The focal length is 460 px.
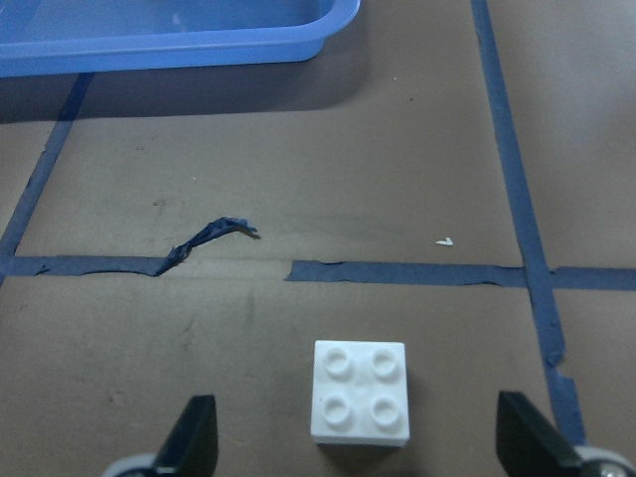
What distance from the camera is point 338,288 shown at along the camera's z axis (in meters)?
0.20

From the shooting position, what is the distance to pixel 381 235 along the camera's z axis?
0.685ft

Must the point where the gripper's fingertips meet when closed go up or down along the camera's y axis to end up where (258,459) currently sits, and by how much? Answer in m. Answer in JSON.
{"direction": "down", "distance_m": 0.021}

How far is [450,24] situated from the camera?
28.4 cm

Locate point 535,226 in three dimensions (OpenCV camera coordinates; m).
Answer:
(0.096, -0.006, 0.206)

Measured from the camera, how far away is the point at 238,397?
0.17m

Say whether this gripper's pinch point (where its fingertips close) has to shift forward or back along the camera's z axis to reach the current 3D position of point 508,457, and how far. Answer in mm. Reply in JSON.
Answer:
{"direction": "back", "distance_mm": 23}

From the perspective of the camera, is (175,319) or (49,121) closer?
(175,319)

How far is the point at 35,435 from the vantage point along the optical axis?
0.17 meters

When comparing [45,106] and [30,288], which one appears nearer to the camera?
[30,288]

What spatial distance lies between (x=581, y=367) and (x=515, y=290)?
0.121 feet

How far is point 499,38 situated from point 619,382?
0.20 meters

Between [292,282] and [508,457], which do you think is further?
[292,282]

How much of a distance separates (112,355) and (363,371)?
103 millimetres

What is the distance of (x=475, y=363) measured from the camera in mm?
177

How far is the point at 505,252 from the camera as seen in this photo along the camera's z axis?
20.0 centimetres

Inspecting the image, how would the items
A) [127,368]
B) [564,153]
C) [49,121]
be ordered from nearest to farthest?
[127,368]
[564,153]
[49,121]

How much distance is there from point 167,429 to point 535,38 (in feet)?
0.93

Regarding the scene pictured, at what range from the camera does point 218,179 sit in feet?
0.76

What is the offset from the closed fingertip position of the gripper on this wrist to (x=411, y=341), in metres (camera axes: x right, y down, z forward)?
(0.024, -0.017, 0.022)

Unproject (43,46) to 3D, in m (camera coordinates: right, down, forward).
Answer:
(-0.146, -0.101, 0.242)

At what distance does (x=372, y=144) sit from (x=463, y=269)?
0.08 meters

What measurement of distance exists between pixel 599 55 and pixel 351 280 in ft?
0.66

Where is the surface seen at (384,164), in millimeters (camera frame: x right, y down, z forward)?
(32, -37, 229)

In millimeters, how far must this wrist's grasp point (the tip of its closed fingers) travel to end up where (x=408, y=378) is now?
27

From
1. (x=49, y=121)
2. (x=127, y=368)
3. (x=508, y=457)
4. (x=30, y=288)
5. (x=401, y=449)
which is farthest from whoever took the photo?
(x=49, y=121)

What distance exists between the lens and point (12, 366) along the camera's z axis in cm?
18.7
